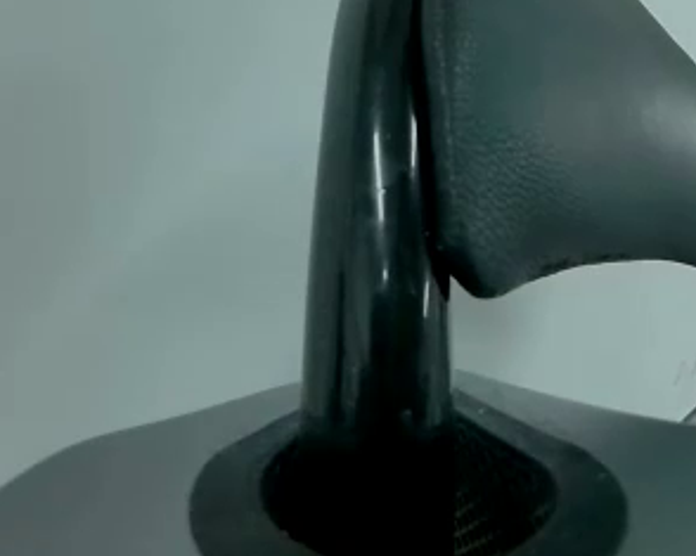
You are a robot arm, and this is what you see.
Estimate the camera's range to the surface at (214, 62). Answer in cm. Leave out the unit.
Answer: 21.5
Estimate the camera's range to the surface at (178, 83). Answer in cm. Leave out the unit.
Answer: 21.4
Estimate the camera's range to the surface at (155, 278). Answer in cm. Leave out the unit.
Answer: 25.9
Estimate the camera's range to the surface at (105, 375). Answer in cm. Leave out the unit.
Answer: 27.2
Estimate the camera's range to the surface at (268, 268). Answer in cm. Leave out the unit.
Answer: 28.7
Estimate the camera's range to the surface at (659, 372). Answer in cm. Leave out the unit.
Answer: 68.4
